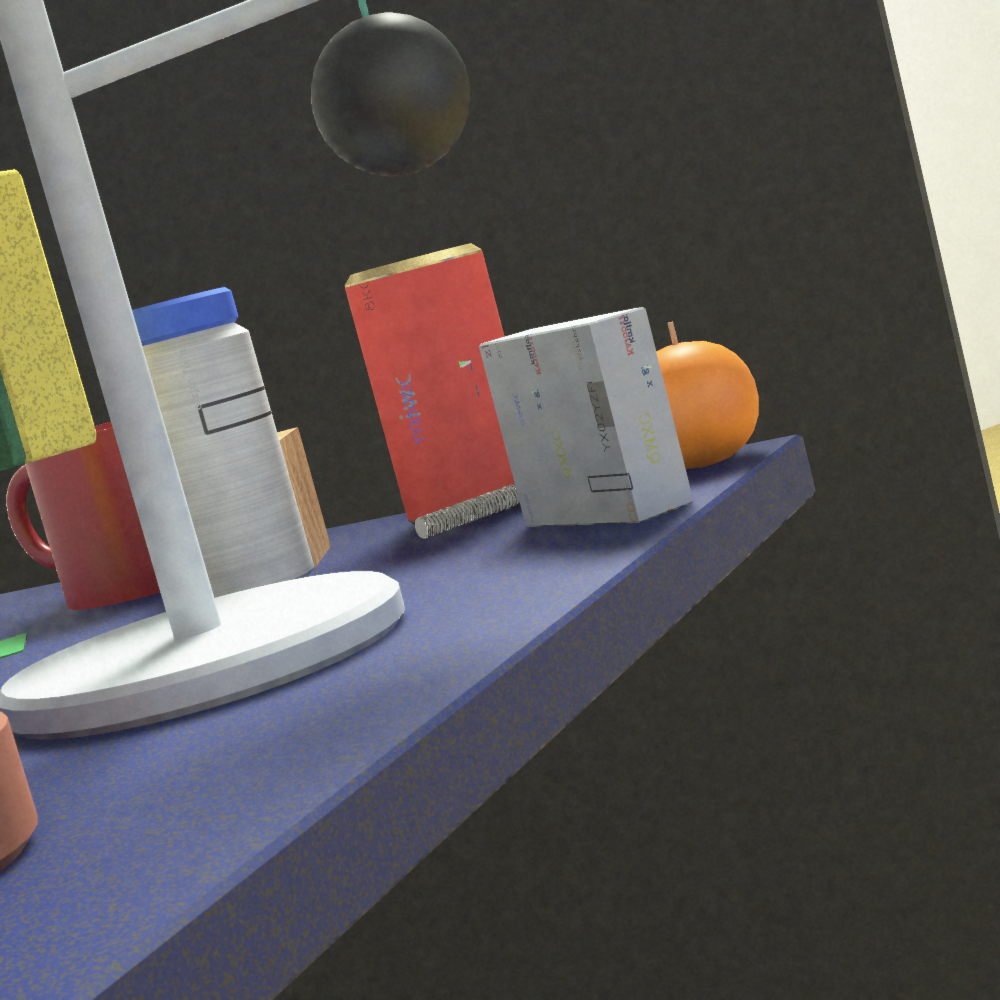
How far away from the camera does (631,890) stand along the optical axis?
1322 millimetres

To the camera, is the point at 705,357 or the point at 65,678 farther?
the point at 705,357

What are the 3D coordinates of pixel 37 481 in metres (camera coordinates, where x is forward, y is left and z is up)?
(0.874, 0.223, 0.009)

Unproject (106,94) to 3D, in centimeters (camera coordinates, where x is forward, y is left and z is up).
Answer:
(134.7, 29.3, 30.2)

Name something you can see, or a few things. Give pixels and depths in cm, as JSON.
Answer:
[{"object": "jar", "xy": [224, 442], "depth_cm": 73.4}, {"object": "can", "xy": [433, 374], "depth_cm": 81.6}]

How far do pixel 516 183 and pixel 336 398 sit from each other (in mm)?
214

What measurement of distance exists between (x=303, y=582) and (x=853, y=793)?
66.4 centimetres

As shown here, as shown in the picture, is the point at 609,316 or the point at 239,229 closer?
the point at 609,316

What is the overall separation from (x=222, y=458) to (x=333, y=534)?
0.597ft

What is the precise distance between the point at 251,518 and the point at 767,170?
55.3 centimetres

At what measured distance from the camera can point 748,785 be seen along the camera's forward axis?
4.158ft

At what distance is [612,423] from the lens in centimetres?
69.5

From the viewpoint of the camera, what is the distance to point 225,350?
2.417ft

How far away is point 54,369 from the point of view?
2.269ft

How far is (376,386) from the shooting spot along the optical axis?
2.742ft

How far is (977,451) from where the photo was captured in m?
1.154

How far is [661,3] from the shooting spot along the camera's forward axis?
1169 millimetres

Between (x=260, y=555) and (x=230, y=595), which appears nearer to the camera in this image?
(x=230, y=595)
